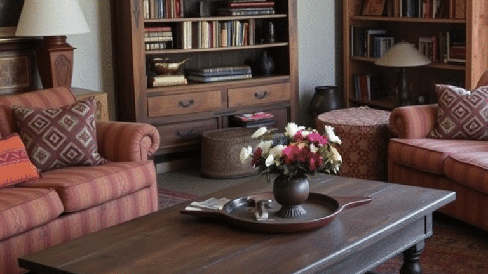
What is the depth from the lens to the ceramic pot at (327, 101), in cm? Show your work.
Opposite edges: (308, 104), (342, 104)
True span parallel to the image plane ≈ 29.0 cm
Span in pixels = 342 − 308 = 34 px
Focal length ≈ 710 px
Depth = focal length × true span / span in pixels = 710 × 29.0 / 34 = 605.6 cm
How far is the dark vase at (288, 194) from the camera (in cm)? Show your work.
Opposite edges: (291, 179), (291, 217)
True span parallel to the image plane ≈ 15.6 cm
Span in pixels = 217 − 179 = 38 px
Depth = focal length × true span / span in pixels = 710 × 15.6 / 38 = 291.5 cm
